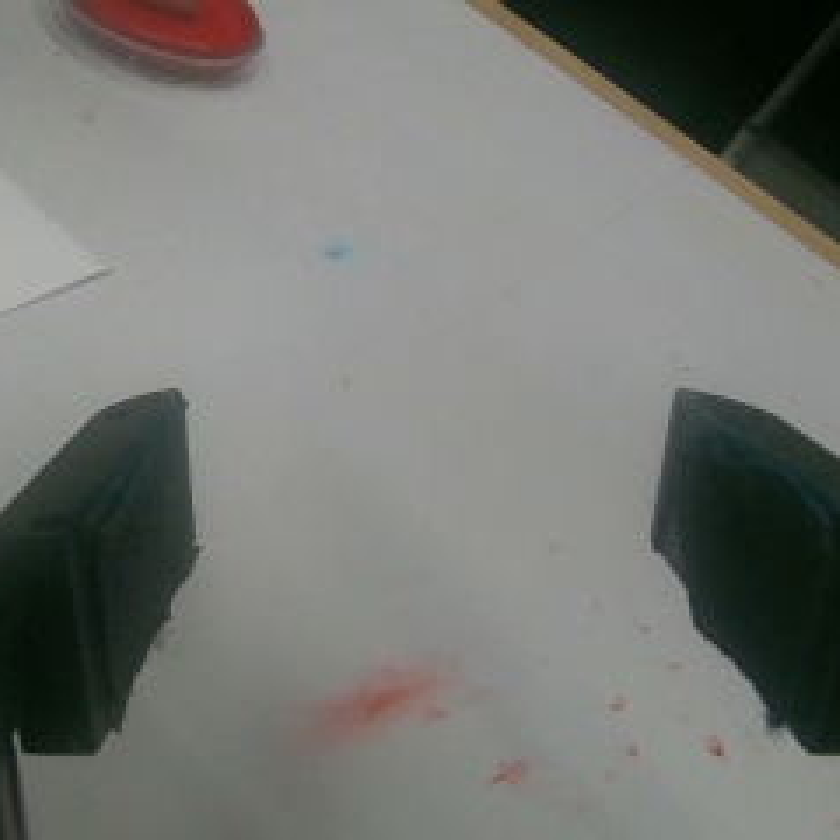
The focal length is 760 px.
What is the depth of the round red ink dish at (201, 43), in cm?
28.4
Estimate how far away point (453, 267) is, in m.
0.27
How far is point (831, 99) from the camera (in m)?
1.42
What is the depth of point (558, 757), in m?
0.17
